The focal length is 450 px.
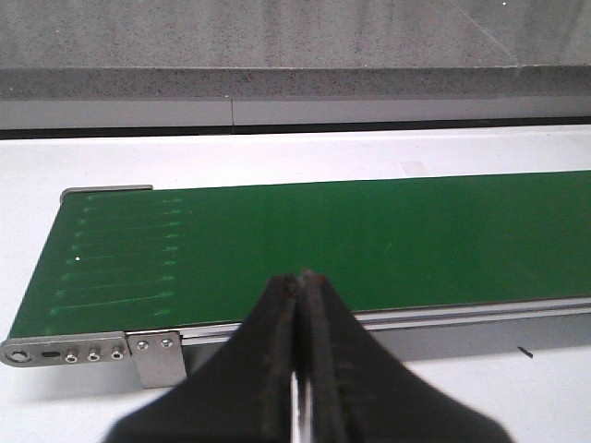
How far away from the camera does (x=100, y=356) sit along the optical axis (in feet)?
0.985

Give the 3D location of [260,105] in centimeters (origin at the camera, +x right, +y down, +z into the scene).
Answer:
(-4.6, -12.5, 59.4)

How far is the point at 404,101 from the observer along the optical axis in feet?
2.015

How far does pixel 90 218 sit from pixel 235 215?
0.120 metres

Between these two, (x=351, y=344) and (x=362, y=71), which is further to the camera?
(x=362, y=71)

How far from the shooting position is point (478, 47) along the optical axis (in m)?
0.632

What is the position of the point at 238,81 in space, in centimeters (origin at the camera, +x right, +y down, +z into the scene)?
(-7.1, -14.7, 55.8)

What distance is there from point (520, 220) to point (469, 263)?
0.266 ft

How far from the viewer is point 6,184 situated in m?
0.510

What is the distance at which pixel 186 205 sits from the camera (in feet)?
1.310

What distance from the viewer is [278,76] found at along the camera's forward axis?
558 mm

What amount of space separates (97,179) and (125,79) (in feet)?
0.402

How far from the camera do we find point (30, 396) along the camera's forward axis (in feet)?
1.095

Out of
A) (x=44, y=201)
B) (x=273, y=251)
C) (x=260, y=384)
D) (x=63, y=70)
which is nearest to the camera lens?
(x=260, y=384)

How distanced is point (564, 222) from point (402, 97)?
0.271 metres

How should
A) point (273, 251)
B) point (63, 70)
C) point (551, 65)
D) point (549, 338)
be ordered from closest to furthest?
point (273, 251) < point (549, 338) < point (63, 70) < point (551, 65)

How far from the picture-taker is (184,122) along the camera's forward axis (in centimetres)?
59.9

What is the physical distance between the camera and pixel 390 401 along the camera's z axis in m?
0.063

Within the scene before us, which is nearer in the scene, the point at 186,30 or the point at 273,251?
the point at 273,251

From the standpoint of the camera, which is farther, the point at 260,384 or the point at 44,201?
the point at 44,201

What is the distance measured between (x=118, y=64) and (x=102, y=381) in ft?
1.168

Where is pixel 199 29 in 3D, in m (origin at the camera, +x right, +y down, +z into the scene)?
(-0.135, -0.237, 0.631)

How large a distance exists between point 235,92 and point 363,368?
0.528 metres
